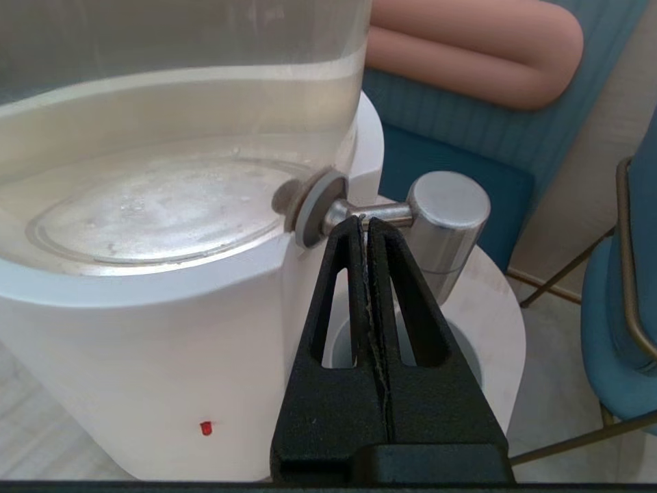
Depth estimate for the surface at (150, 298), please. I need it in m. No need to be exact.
0.13 metres
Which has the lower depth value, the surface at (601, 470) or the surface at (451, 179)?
The surface at (451, 179)
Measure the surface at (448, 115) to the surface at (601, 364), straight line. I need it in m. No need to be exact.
0.58 metres
